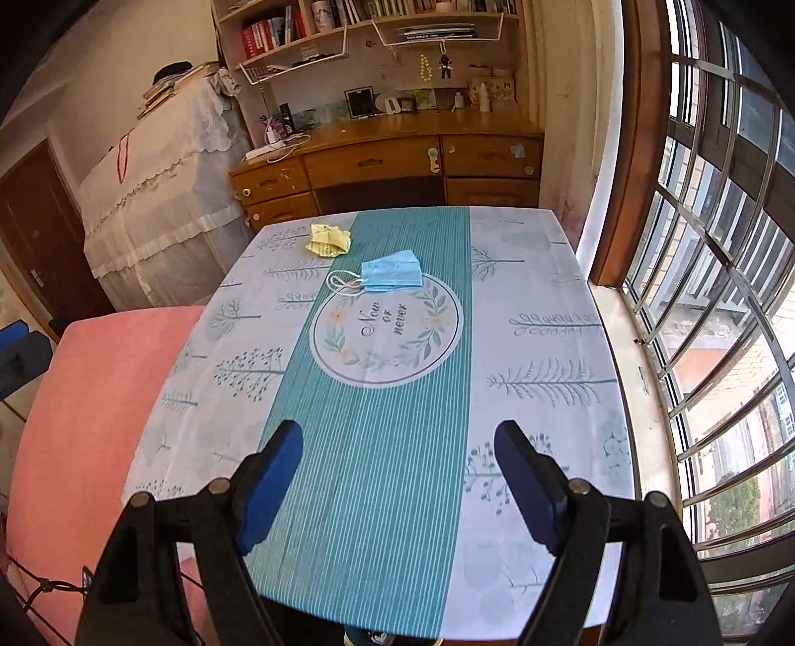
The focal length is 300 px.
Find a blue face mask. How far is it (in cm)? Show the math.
Location: (389, 271)
Edge pixels: (372, 260), (375, 292)
Size in the image = sqrt((375 - 372)**2 + (292 - 260)**2) = 32 px
Real size ~ 4.7 cm
Depth = focal length * real size / size in the image = 300 * 4.7 / 32 = 44.1 cm
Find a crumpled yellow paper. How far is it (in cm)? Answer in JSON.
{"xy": [328, 240], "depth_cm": 48.2}
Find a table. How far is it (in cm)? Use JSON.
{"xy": [536, 348], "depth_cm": 33.2}
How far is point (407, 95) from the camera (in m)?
1.023
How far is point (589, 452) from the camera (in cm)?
24.6
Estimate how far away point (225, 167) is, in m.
0.991
